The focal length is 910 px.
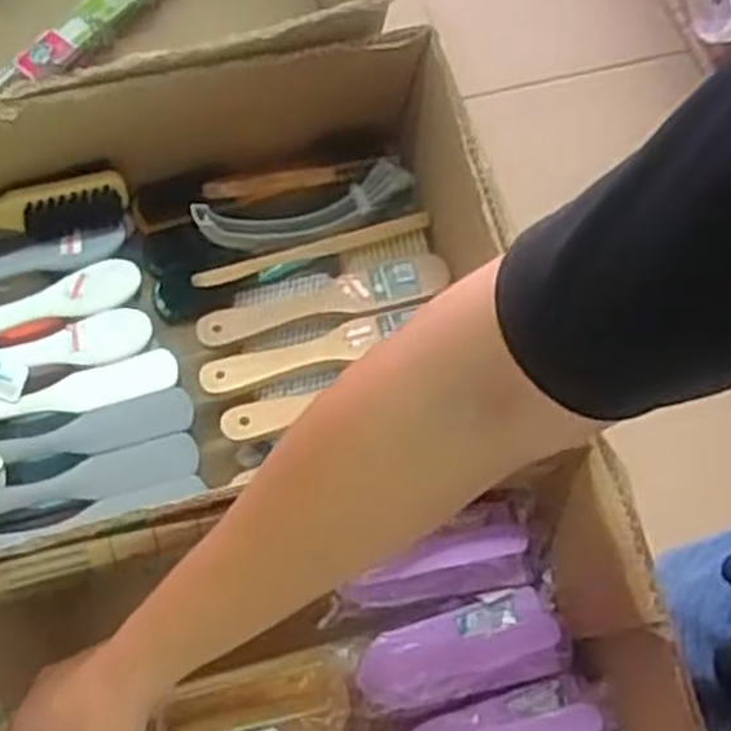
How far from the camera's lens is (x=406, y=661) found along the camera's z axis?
61.1cm

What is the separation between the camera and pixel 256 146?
730mm

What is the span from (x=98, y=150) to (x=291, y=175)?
15.2cm

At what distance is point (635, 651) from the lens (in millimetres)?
595

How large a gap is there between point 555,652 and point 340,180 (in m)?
0.39

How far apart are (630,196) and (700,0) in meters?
1.60

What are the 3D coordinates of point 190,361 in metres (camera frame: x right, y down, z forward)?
(-0.140, -0.002, 0.709)

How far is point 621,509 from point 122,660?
31.5cm

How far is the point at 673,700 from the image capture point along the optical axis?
571 mm

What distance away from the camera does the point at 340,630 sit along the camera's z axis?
646mm

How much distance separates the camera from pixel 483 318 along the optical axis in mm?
396

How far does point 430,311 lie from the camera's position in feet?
1.34

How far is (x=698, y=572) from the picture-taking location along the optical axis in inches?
27.27

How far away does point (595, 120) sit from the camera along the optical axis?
5.554 ft

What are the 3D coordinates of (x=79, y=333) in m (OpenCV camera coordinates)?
(-0.213, -0.024, 0.653)

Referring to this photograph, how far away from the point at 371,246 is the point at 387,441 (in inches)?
12.93

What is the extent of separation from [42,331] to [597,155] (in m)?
1.23

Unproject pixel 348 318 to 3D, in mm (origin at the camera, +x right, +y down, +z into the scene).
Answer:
(-17, -34, 697)
